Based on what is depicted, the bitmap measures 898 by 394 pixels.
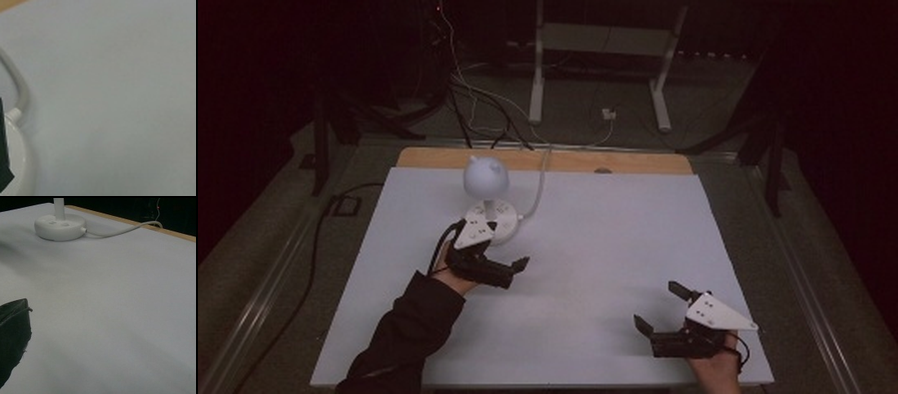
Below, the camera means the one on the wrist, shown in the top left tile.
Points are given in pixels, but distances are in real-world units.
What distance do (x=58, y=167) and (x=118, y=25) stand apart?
0.608ft

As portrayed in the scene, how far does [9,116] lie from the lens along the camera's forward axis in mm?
234

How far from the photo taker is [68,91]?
0.923 feet

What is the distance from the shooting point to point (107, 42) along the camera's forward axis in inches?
12.88

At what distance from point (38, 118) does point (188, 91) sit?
0.13 m

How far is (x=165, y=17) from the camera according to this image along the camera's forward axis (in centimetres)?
35.5

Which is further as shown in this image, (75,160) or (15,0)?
(15,0)

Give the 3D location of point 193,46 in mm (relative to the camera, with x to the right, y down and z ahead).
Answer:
(99, -53, 315)

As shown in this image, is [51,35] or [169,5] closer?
[51,35]

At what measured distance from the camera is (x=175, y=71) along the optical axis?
0.955 feet

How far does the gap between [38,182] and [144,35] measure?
0.628 ft

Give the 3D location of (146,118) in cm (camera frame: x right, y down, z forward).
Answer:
(4.0, 1.7, 25.4)

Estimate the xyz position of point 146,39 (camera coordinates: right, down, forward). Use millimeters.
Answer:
(52, -62, 328)

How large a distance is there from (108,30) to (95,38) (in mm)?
19

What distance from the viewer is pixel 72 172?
0.736 feet

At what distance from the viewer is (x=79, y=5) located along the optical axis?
38.2 centimetres

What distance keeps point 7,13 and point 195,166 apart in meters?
0.28

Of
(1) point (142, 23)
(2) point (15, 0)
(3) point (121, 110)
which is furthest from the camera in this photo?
(2) point (15, 0)

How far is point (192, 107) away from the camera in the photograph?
0.26 metres

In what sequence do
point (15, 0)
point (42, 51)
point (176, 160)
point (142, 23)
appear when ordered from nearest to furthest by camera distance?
point (176, 160) → point (42, 51) → point (142, 23) → point (15, 0)

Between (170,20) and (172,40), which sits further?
(170,20)

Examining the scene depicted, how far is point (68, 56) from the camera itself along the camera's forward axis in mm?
314

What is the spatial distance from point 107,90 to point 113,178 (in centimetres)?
8.7
